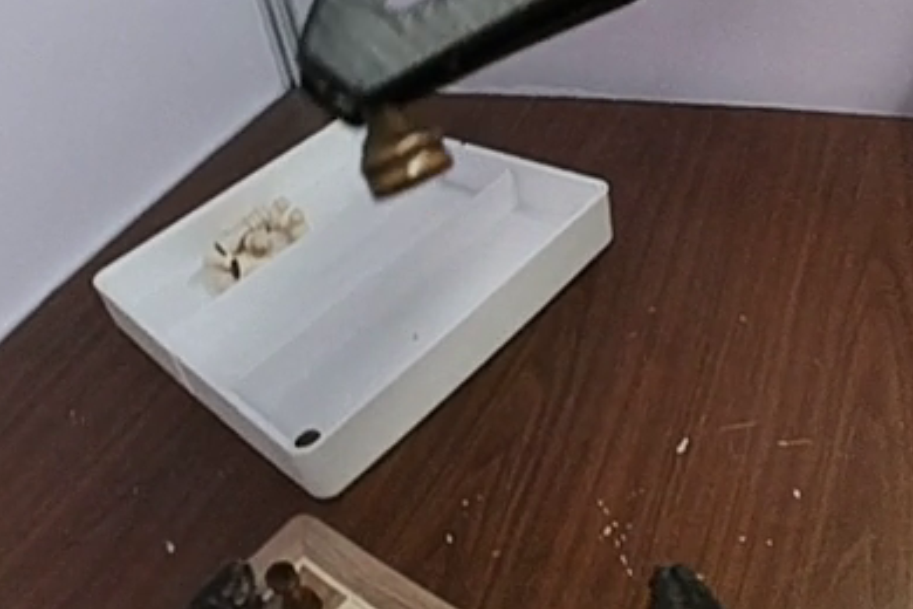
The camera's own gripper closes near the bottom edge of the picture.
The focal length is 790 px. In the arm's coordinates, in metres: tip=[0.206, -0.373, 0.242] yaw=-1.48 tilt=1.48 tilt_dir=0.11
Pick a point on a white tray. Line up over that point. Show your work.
White tray: pixel (349, 336)
Going straight down, the gripper lands: below the picture
Offset right in the picture ≈ -0.112 m
Offset up in the picture ≈ 0.327 m
Picture right, in the arm's axes = (cos(yaw), sin(yaw)) = (cos(-1.48), sin(-1.48)) = (0.091, -0.996)
Picture up, in the arm's axes = (-sin(yaw), cos(yaw)) = (0.996, 0.091)
Move = offset right × picture right + offset up × picture up = -0.112 × (0.091, -0.996) + 0.327 × (0.996, 0.091) = (0.316, 0.141) m
Goal = tip + move = (0.206, -0.373) + (0.316, 0.141) = (0.522, -0.232) m
Length of the move = √(0.316² + 0.141²) = 0.346 m
Lined up before the move (within 0.02 m)? 0.346 ≥ 0.02, so no
